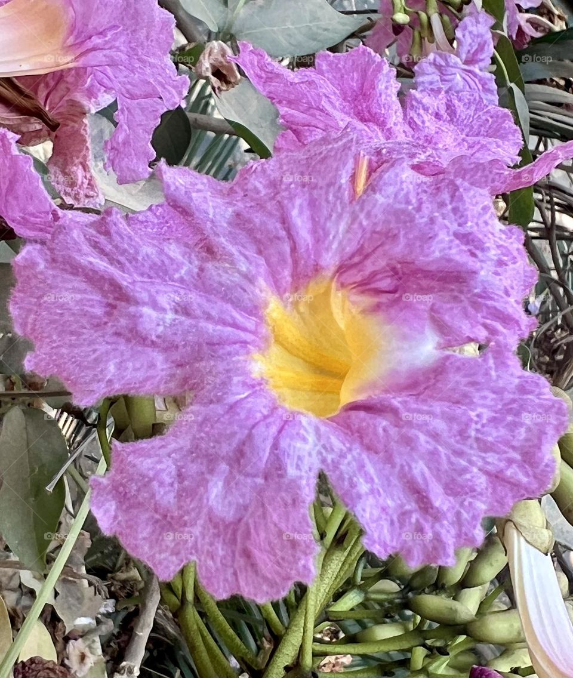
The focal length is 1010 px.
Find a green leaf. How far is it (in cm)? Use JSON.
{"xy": [250, 116], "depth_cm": 19.8}
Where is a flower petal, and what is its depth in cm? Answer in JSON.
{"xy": [131, 307], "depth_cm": 13.2}
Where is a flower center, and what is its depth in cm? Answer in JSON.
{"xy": [322, 348], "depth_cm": 15.1}
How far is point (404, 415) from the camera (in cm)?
13.1
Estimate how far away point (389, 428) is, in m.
0.131
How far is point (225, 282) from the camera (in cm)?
13.6
